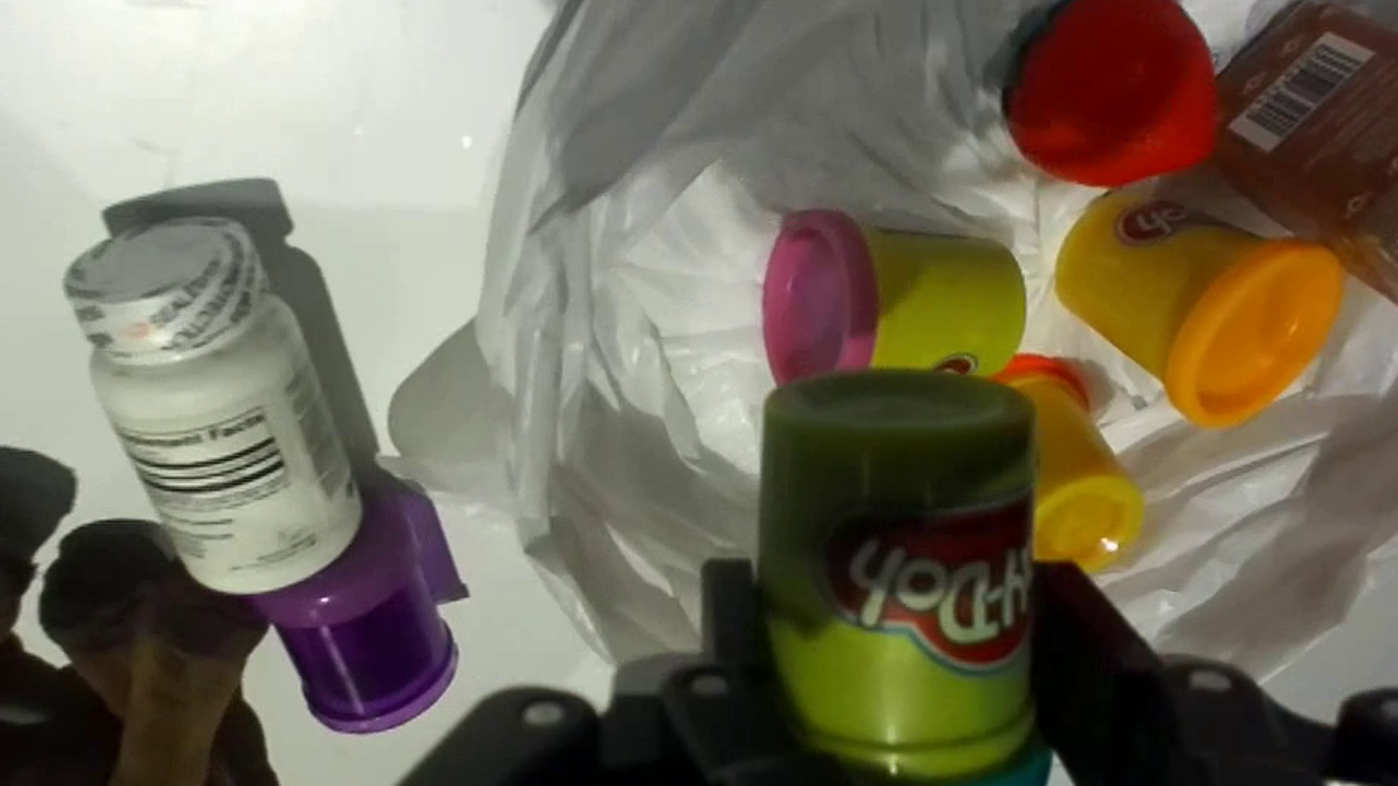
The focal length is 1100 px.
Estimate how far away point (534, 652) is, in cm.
37.8
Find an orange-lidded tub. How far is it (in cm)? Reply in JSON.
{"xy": [1180, 298], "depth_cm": 26.7}
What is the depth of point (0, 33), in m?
0.23
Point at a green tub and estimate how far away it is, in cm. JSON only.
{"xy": [915, 652], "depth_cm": 13.8}
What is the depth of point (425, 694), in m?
0.31
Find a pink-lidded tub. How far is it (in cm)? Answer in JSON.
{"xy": [900, 298], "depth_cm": 26.8}
